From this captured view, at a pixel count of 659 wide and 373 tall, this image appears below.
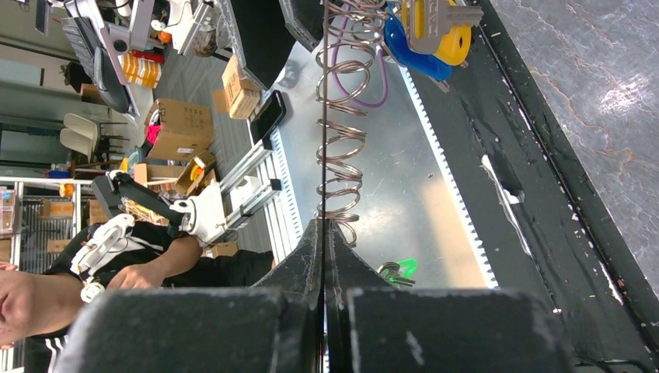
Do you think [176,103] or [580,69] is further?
[176,103]

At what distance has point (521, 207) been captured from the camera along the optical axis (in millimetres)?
409

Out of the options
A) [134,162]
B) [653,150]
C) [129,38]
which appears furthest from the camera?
[134,162]

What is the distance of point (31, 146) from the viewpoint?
181.32 inches

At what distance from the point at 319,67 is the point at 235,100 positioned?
27.4 cm

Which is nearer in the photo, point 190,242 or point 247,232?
point 190,242

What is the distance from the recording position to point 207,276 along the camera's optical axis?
1066 mm

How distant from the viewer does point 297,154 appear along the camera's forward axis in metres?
0.745

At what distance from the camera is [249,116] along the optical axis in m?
0.904

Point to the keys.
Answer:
[427,31]

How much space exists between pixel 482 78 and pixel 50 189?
374.7 centimetres

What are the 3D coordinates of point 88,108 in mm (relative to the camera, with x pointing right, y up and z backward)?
(-3652, 1201, -5049)

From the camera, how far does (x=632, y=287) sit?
1.116ft

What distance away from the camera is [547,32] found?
0.398m

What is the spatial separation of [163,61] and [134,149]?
4.574ft

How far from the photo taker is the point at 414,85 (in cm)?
53.0

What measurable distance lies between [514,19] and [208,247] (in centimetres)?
92.4

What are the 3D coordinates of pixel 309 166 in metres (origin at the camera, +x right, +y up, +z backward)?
(-0.039, 0.044, -0.713)
